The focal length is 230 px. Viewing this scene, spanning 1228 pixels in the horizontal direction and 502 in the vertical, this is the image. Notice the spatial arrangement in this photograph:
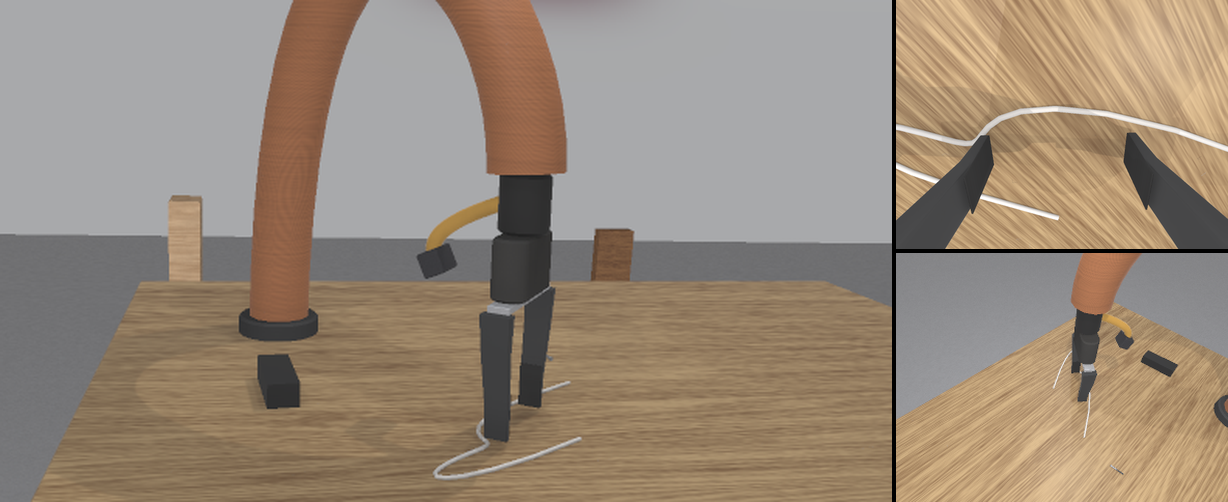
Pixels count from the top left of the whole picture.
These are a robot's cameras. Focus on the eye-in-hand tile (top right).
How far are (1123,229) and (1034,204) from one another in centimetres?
7.4

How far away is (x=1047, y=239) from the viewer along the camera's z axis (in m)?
0.184

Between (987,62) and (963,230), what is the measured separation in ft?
0.434

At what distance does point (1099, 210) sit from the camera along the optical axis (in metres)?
0.171

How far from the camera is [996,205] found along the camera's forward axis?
0.167 meters

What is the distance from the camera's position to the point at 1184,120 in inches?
5.54

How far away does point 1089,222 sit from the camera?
0.580 ft

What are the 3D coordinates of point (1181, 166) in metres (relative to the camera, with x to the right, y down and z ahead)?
(0.080, 0.028, 0.156)

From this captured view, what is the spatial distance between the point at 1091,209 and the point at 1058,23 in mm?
129

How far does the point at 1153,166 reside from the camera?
0.350ft

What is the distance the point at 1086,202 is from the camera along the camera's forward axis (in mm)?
168

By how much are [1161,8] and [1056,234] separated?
0.549 feet

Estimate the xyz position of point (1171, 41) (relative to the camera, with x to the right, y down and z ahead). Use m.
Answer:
(0.057, -0.043, 0.121)

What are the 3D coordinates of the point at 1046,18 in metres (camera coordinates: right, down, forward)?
(-0.008, -0.052, 0.114)

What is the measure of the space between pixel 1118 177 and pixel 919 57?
0.139 meters

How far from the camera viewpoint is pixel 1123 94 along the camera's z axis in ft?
0.435

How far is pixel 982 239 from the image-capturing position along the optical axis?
182 mm
